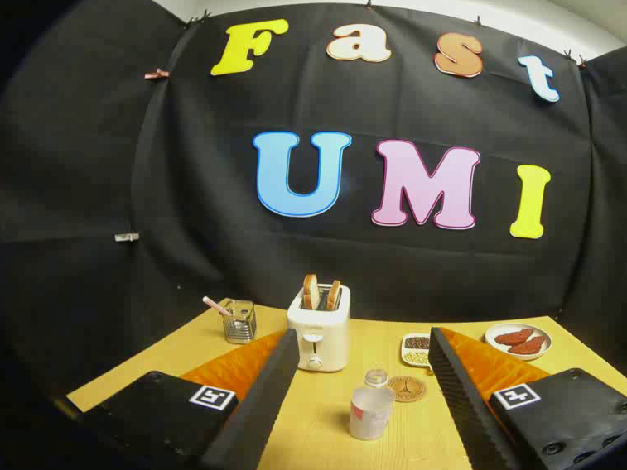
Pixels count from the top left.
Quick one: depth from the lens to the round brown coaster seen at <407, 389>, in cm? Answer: Around 42.8 centimetres.
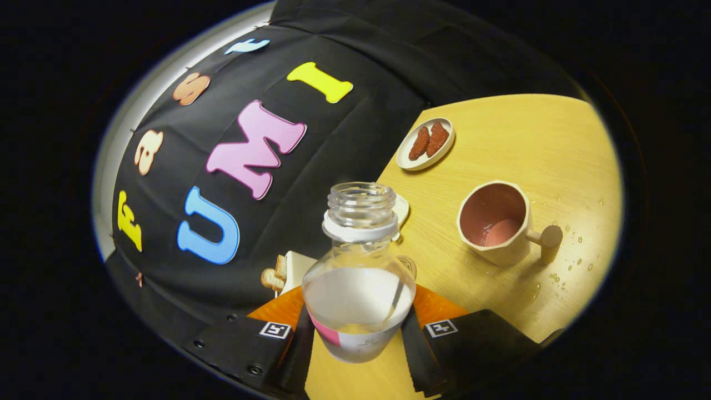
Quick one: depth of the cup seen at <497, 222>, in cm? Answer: Around 20.1 centimetres.
